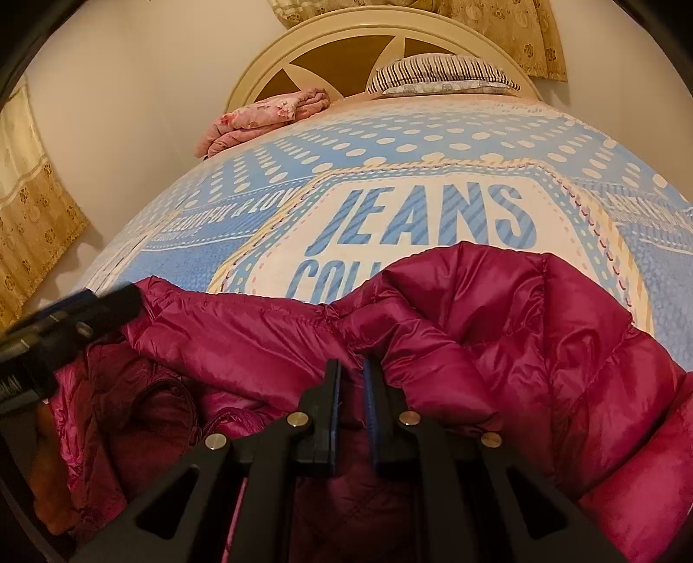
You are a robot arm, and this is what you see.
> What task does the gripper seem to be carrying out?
Handling or folding a garment on a bed
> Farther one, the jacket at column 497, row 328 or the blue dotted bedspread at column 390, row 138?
blue dotted bedspread
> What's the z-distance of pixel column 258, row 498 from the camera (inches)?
1.7
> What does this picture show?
A black gripper reaches toward a magenta puffer jacket lying on a bed with a blue and white patterned bedspread, with a striped pillow and a folded pink blanket near the headboard.
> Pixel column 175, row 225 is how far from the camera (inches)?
14.2
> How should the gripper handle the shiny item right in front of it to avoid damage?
Grip gently, without snagging the fabric
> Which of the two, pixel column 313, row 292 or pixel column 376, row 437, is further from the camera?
pixel column 313, row 292
